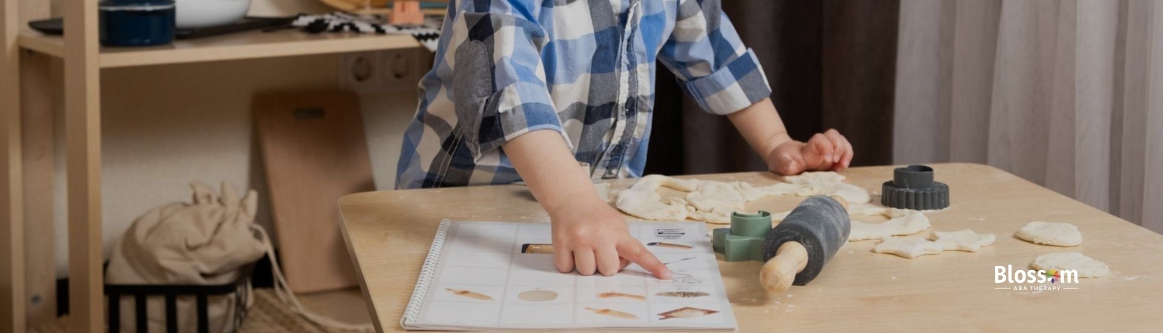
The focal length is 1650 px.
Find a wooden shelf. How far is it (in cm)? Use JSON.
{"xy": [225, 48], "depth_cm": 270.0}
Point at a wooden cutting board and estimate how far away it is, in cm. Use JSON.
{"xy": [312, 180], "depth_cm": 324.1}
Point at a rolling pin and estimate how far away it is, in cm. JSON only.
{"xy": [804, 242], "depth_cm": 164.5}
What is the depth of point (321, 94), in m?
3.274
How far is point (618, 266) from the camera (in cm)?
168.7
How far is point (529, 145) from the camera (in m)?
1.830
